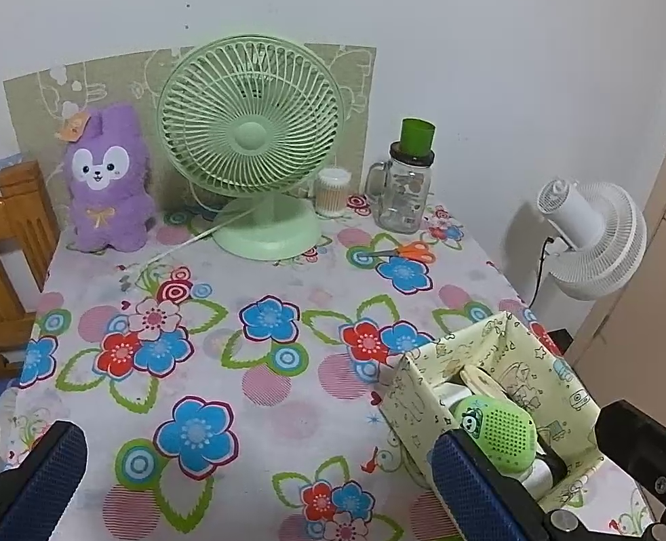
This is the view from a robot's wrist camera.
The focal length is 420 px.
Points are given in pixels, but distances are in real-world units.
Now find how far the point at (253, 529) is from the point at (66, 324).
36.4 centimeters
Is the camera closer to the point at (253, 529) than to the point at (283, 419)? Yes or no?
Yes
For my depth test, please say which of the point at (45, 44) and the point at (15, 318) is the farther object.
The point at (15, 318)
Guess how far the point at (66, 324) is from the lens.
46.8 centimeters
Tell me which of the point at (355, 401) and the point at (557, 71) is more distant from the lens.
The point at (557, 71)
